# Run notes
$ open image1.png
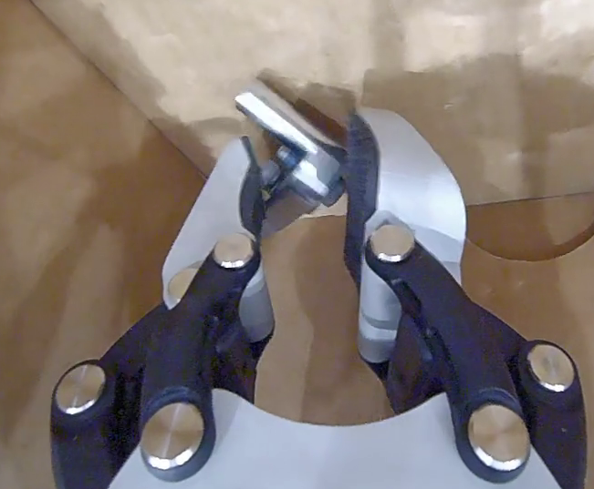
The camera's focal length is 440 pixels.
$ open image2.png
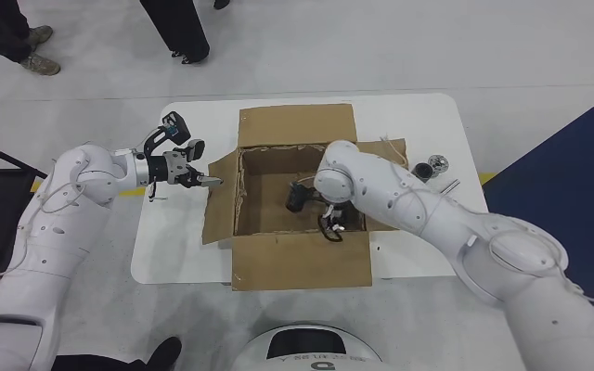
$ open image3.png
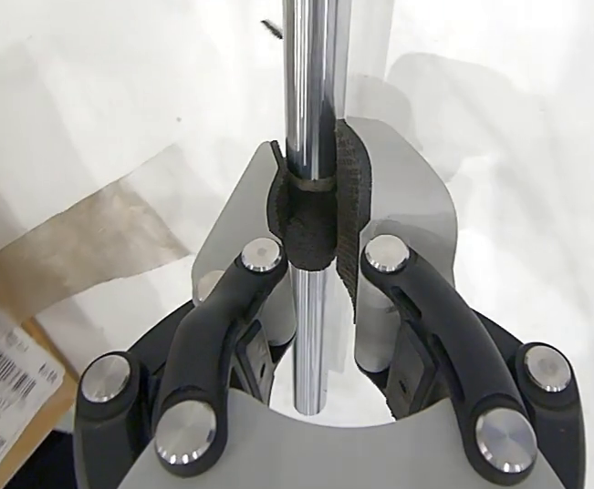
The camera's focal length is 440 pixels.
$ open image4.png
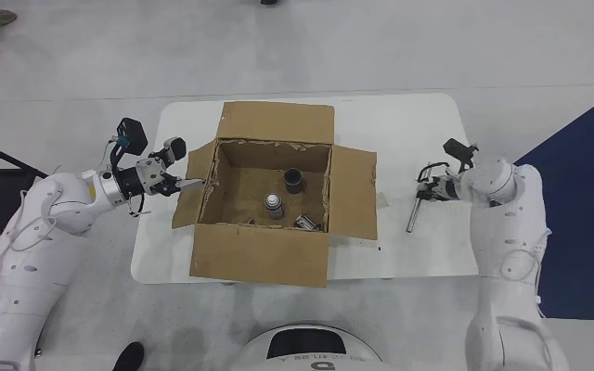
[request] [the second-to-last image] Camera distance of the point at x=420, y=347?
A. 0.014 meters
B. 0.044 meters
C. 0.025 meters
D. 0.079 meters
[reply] D. 0.079 meters
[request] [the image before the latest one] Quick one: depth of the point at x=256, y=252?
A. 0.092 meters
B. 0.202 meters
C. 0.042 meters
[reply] A. 0.092 meters
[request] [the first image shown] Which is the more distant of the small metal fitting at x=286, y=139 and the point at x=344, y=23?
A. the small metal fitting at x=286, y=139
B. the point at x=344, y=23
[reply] A. the small metal fitting at x=286, y=139
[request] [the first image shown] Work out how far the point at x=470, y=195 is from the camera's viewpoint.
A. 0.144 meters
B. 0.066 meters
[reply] A. 0.144 meters
